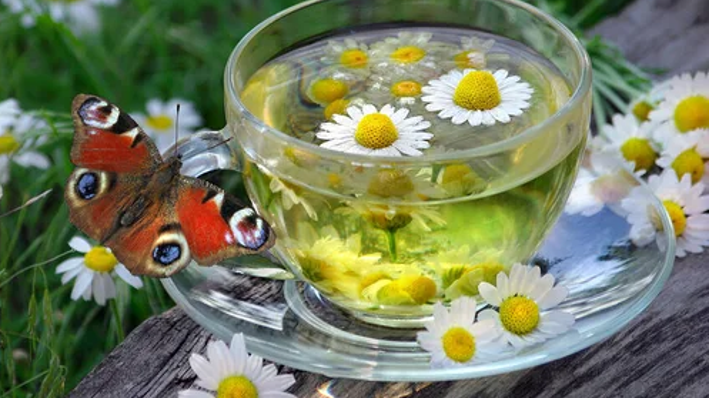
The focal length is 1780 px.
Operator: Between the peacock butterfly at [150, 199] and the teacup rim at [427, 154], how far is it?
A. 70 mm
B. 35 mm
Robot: A. 70 mm
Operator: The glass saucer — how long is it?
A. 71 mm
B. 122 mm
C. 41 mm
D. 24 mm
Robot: B. 122 mm
